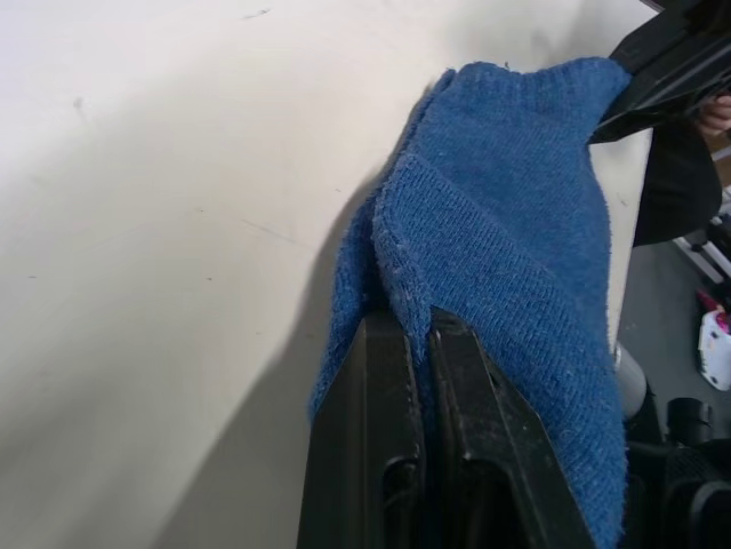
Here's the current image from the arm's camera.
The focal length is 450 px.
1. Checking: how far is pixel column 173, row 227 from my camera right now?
around 105 mm
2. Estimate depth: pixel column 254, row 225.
around 114 mm
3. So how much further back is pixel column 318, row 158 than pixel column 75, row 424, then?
around 48 mm
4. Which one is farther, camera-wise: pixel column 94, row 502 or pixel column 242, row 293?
pixel column 242, row 293
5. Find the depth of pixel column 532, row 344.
around 93 mm
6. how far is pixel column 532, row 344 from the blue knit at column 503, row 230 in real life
around 33 mm
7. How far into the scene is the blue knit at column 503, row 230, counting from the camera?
around 114 mm
